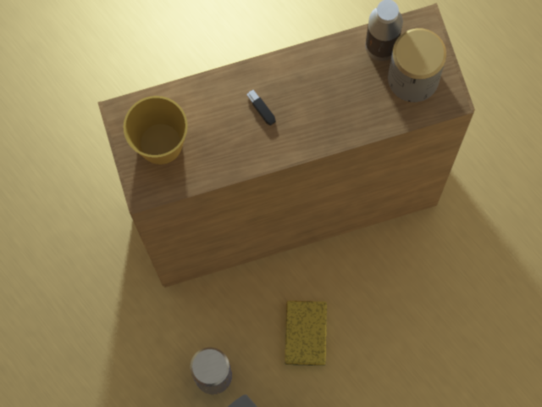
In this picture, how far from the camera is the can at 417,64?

~1.97 meters

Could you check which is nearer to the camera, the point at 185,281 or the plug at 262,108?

The plug at 262,108

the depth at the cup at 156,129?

~2.06 meters

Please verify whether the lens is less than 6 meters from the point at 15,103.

Yes

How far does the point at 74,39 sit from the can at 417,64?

~0.92 meters

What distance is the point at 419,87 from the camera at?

~2.01 meters

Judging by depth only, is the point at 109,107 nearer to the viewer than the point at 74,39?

Yes

